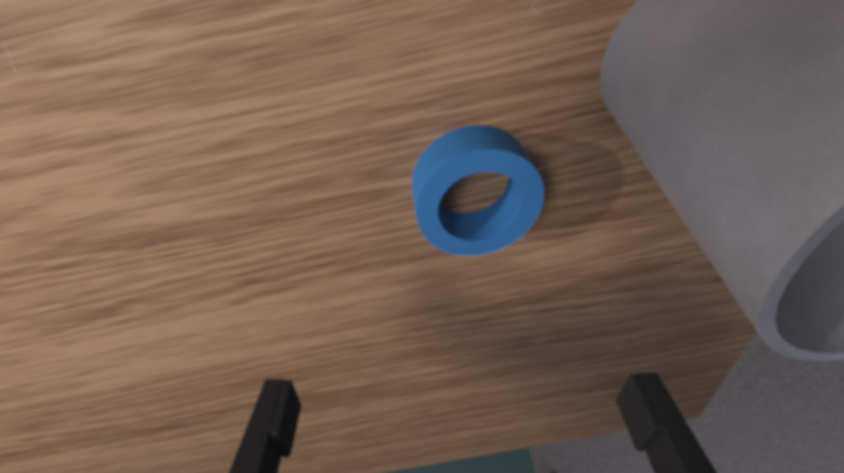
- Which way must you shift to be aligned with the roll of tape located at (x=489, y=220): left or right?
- With respect to the fingers, the roll of tape located at (x=489, y=220) is located on the right.
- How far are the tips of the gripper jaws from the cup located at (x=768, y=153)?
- The distance separating the cup located at (x=768, y=153) from the fingertips is 8.2 cm.
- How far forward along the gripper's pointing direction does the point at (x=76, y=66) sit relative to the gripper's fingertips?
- In the pointing direction, the distance still to close between the jaws and the point at (x=76, y=66) is 7.6 cm.
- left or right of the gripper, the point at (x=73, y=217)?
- Horizontally, the point at (x=73, y=217) is offset from the gripper to the left.
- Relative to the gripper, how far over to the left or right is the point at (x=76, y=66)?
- The TCP must translate sideways to align with the point at (x=76, y=66), by 11.5 cm to the left.
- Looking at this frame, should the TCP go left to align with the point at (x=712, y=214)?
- No
